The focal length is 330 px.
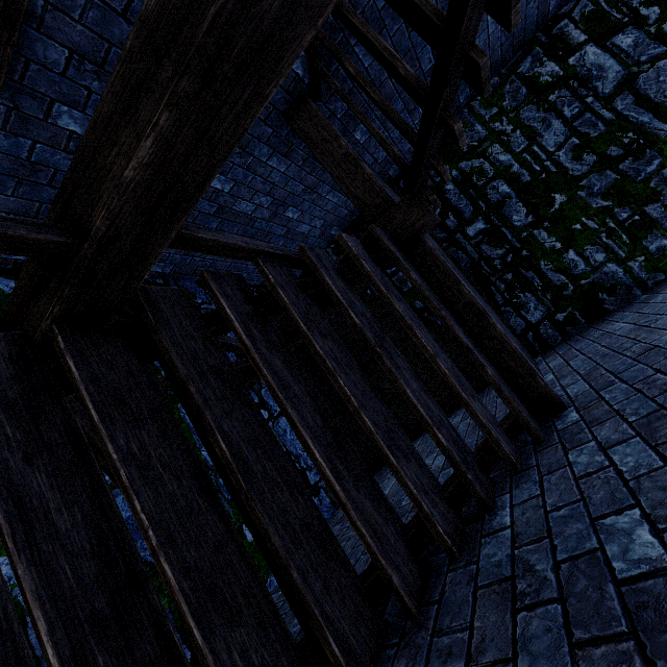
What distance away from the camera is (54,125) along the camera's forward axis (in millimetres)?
2578

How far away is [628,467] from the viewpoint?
63.1 inches

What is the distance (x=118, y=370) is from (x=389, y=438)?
5.00ft

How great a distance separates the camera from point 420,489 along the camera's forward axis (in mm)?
1926

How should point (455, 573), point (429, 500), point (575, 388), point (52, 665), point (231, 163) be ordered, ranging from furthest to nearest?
point (231, 163) > point (575, 388) > point (429, 500) > point (455, 573) > point (52, 665)

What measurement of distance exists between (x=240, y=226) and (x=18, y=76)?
2.72m

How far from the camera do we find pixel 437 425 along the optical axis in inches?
85.8

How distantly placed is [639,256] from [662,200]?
774 millimetres

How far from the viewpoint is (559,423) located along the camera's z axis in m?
2.55

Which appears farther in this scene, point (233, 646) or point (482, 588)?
point (482, 588)

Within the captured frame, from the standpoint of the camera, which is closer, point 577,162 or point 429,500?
point 429,500

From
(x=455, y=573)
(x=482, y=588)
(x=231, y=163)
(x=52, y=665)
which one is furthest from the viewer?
(x=231, y=163)

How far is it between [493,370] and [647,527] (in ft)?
5.03

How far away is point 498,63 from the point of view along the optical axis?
5.14 metres

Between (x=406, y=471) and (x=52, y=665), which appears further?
(x=406, y=471)

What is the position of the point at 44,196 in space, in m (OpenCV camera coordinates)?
(-2.57, -1.22, 2.96)

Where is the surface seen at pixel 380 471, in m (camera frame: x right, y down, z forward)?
(0.70, 2.04, 4.94)

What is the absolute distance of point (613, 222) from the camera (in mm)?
4848

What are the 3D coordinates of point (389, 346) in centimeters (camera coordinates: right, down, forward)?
(41, 10, 246)

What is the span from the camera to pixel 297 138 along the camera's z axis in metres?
4.08

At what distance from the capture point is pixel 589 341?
4.20 m

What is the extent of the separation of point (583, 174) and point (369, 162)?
3.18m

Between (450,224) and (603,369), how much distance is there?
3658mm
